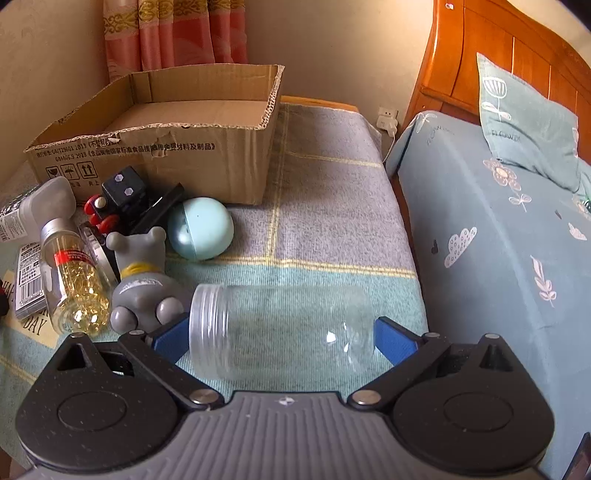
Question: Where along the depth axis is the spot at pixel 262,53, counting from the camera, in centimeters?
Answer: That's 85.8 centimeters.

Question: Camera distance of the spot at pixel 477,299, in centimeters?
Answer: About 47.3 centimeters.

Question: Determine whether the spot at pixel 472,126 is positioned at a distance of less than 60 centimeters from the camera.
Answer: No

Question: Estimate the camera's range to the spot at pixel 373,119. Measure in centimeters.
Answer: About 106.3 centimeters.

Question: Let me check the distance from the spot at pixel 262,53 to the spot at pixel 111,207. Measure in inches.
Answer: The distance is about 39.7 inches.

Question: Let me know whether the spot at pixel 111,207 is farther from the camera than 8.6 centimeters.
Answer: Yes

